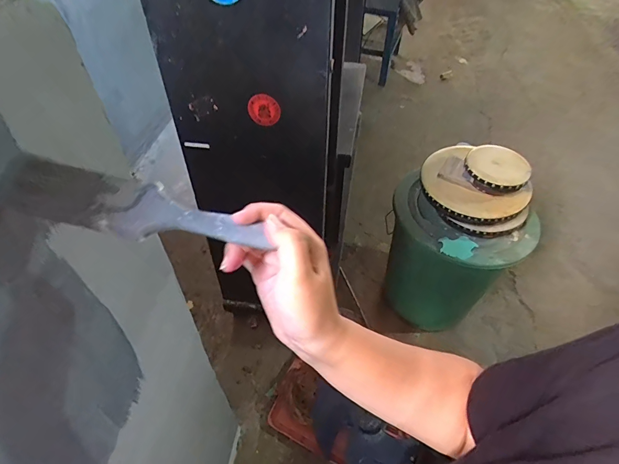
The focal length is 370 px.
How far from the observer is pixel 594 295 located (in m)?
1.821

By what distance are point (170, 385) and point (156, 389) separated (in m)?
0.045

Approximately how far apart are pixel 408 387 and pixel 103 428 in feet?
1.278

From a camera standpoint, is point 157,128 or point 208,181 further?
point 157,128

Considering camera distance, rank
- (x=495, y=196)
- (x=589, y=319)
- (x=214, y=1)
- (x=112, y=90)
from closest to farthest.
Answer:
(x=214, y=1), (x=495, y=196), (x=589, y=319), (x=112, y=90)

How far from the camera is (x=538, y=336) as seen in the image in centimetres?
167.4

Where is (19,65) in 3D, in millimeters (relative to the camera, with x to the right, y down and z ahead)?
(-222, -127, 287)

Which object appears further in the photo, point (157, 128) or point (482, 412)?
point (157, 128)

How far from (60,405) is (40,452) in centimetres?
4.4

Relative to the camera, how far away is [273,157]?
102.6 cm

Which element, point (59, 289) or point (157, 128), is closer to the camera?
point (59, 289)

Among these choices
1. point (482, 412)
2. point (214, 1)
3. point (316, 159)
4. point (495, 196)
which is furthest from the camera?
point (495, 196)

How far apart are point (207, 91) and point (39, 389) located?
0.733m

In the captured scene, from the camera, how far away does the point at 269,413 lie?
1380 mm

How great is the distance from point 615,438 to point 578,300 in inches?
77.54

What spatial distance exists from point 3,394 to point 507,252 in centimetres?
125.3

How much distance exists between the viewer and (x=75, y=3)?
1.791 m

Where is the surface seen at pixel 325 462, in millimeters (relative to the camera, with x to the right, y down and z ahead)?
(57, 793, 1275)

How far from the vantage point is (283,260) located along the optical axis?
30.1 cm

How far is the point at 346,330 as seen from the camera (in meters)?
0.333

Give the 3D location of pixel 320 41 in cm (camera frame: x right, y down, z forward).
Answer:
(2.4, -39.8, 77.4)

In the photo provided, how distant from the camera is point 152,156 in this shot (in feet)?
7.555

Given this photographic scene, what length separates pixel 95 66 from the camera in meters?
1.988
